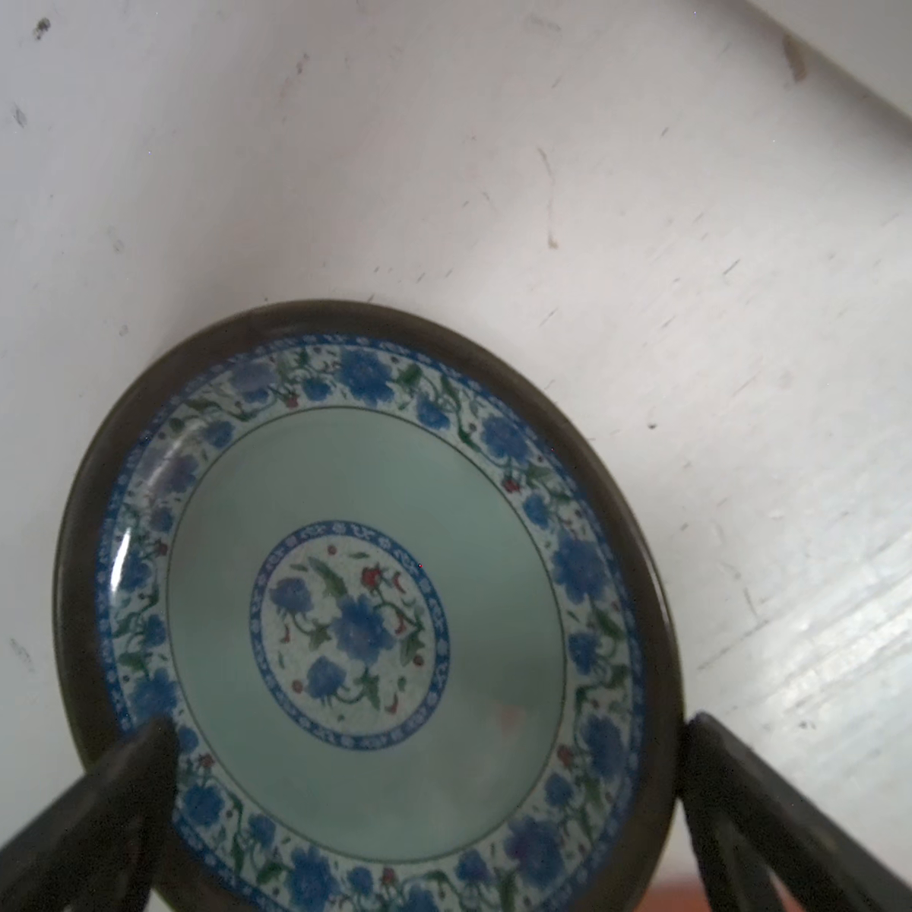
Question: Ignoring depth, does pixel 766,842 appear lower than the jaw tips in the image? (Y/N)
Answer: Y.

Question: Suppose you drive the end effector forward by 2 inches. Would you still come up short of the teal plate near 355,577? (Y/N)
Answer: N

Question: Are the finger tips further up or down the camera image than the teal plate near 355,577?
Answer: In the camera image, the finger tips appear further down.

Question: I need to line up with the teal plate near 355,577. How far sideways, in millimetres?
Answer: About 15 millimetres to the left, I think.

